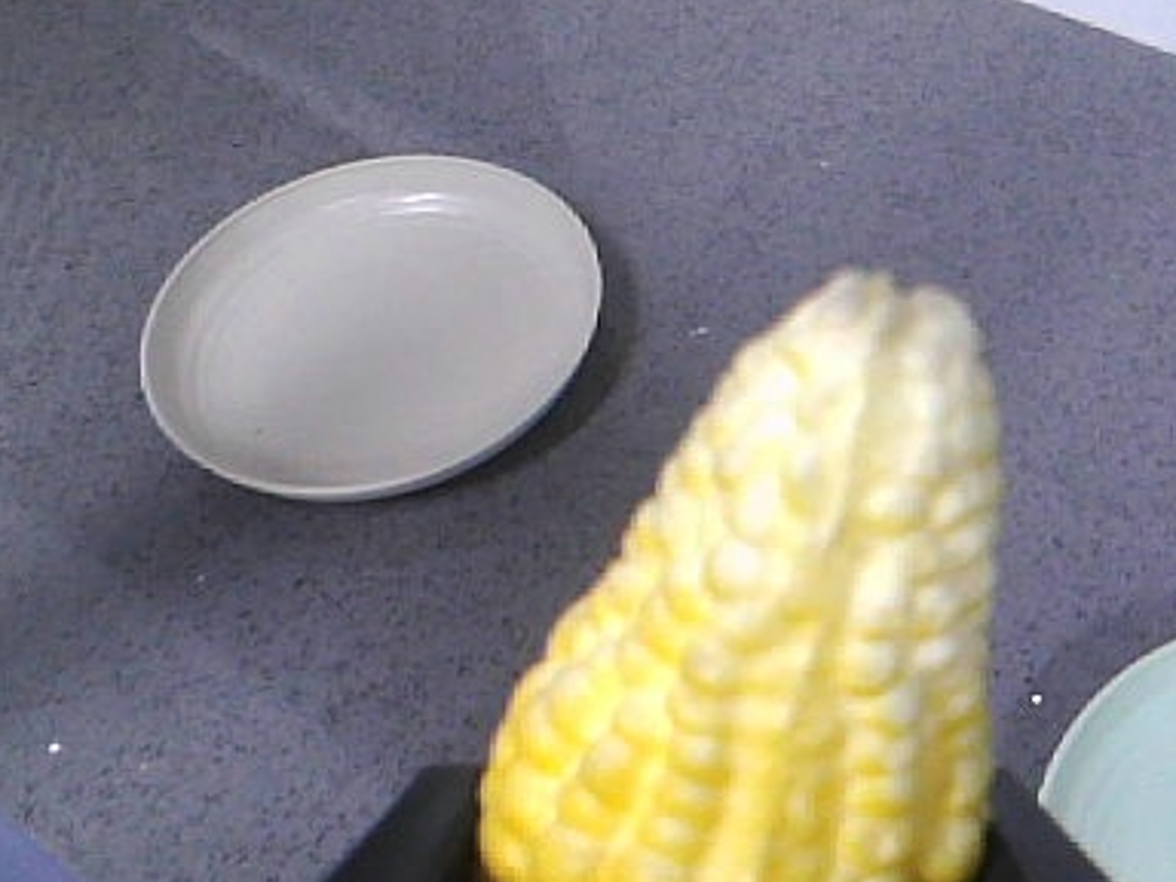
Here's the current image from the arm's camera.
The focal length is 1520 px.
To end up at the cob at pixel x=733, y=794, should the plate at pixel x=387, y=316 be nudged left or right? right
Is the plate at pixel x=387, y=316 less than 480 mm in width? (yes/no) Yes.
To get the cob at pixel x=733, y=794 to the plate at pixel x=387, y=316, which way does it have to go in the frame: down or up? up
To get the plate at pixel x=387, y=316 over to the cob at pixel x=733, y=794, would it have to move closer to the camera or farther from the camera? closer
